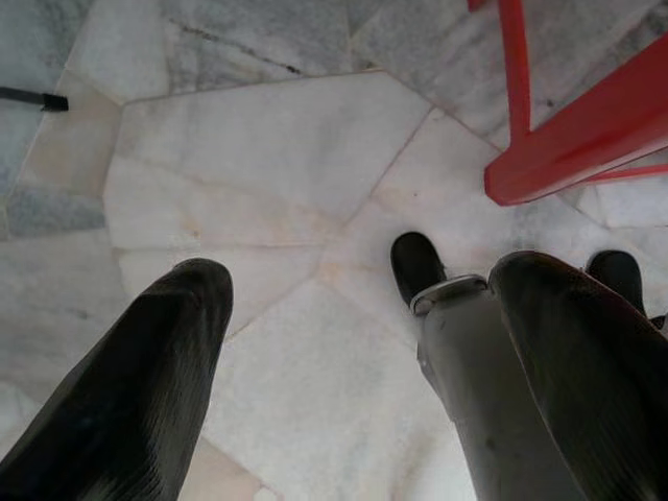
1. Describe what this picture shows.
Two dark gripper fingers reach over a pale, marble-like stone floor, with a red metal frame at the upper right and a grey object with a dark tip near the right finger.
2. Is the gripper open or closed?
The gripper is open.
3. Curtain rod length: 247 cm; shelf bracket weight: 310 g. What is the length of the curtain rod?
The curtain rod is 247 cm long.
4. So how far away from us is the floor at x=261, y=157 in this picture? Tell me briefly.
Maybe 65.9 centimeters.
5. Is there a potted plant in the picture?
No, there is no potted plant in view.
